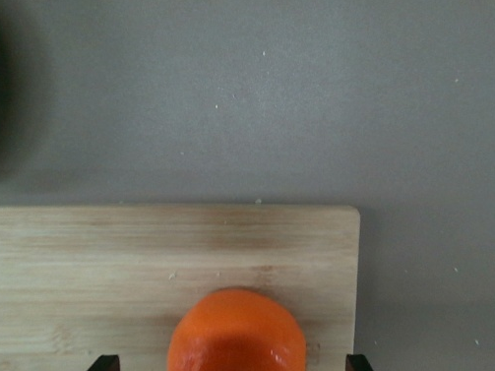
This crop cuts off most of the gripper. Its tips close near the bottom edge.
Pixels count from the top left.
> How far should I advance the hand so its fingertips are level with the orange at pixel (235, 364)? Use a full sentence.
Ignoring sideways offset, the orange at pixel (235, 364) is ahead of the fingertips along the tool axis by 0.6 inches.
